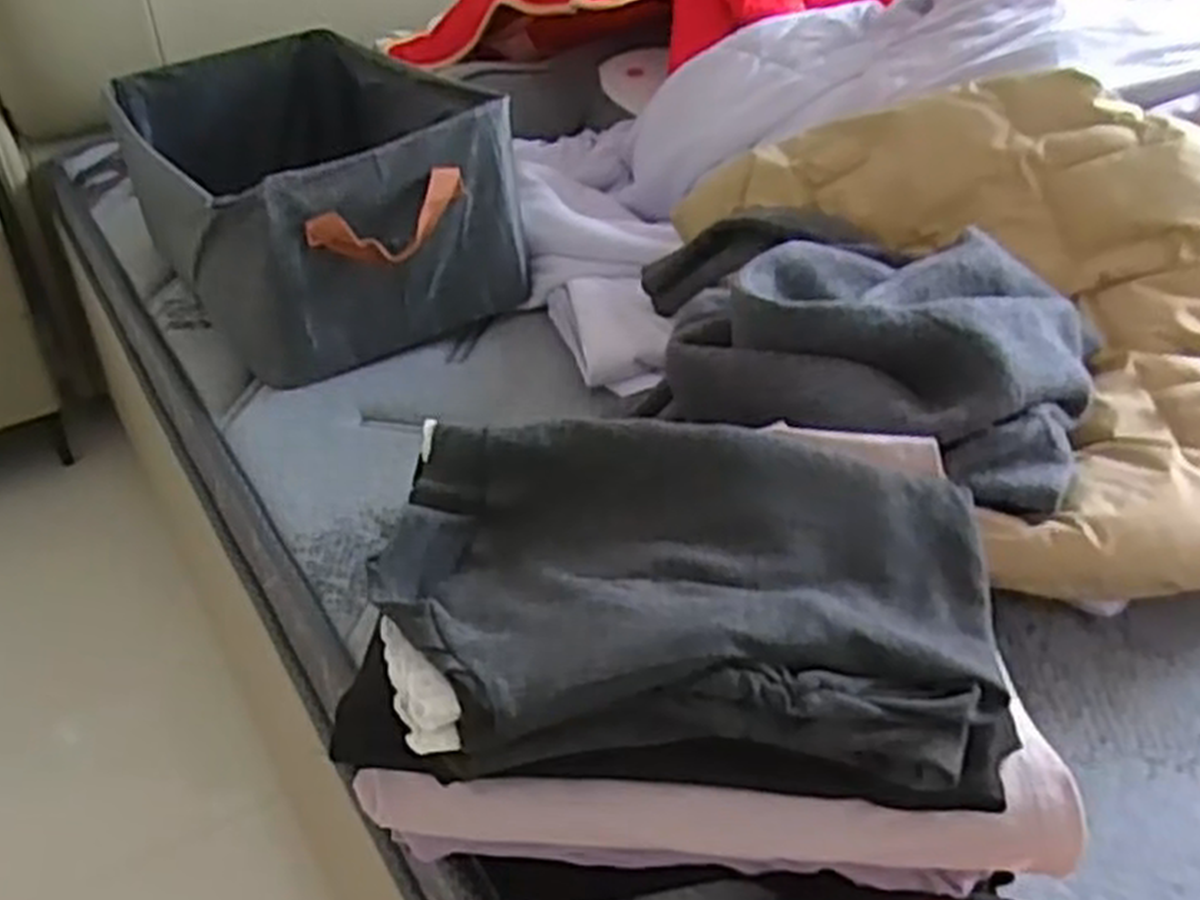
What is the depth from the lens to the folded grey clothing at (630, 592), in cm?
47.9
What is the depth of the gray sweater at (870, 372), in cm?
66.3
